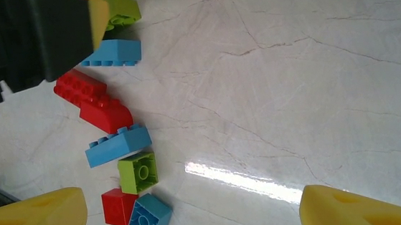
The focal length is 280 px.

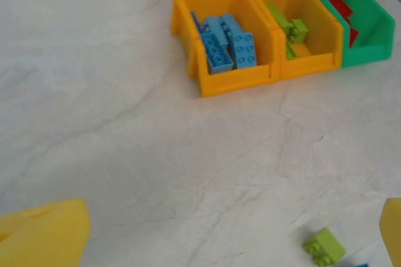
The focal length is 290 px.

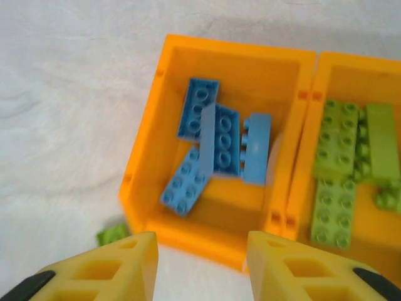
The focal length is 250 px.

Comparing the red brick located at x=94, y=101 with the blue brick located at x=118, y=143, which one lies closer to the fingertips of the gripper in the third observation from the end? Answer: The blue brick.
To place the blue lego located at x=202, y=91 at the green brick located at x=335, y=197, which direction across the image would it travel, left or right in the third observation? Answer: Right.
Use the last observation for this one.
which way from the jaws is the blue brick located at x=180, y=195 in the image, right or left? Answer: Left.
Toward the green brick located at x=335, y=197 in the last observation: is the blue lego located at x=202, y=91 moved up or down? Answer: Down.
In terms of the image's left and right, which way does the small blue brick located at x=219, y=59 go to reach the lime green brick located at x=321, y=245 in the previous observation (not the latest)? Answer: Right.
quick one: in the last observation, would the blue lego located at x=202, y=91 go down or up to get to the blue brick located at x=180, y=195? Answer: Down.
